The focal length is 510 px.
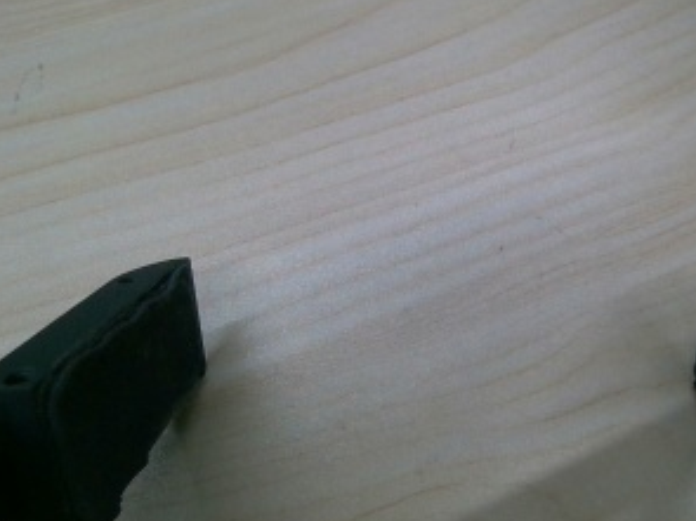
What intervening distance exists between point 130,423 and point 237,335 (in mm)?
33

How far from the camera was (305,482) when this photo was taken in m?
0.09

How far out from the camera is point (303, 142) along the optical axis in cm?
12.2

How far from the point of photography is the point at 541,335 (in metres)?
0.10

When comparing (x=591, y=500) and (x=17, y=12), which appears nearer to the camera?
(x=591, y=500)

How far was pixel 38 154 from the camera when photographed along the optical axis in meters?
0.13

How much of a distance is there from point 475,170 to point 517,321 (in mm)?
36

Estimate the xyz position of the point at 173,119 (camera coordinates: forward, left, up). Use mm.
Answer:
(129, 42, 34)

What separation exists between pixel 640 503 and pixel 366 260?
6.6 centimetres

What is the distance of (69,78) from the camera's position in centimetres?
13.8

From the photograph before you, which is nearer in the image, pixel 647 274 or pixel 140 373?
pixel 140 373

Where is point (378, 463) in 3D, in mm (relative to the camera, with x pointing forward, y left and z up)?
(89, -6, -35)

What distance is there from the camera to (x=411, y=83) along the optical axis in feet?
0.41

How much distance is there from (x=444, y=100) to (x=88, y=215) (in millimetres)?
86

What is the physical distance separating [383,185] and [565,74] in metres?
0.06

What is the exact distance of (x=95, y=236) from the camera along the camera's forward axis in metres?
0.12

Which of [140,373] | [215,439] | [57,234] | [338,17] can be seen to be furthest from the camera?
[338,17]

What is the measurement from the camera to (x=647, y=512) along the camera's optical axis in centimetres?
8.1

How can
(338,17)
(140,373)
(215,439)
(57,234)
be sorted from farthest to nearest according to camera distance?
1. (338,17)
2. (57,234)
3. (215,439)
4. (140,373)

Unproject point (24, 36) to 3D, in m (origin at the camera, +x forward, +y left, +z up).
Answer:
(0.147, 0.086, 0.061)

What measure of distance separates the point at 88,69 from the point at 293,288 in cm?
8.5

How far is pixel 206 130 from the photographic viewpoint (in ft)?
0.41

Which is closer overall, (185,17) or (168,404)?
(168,404)
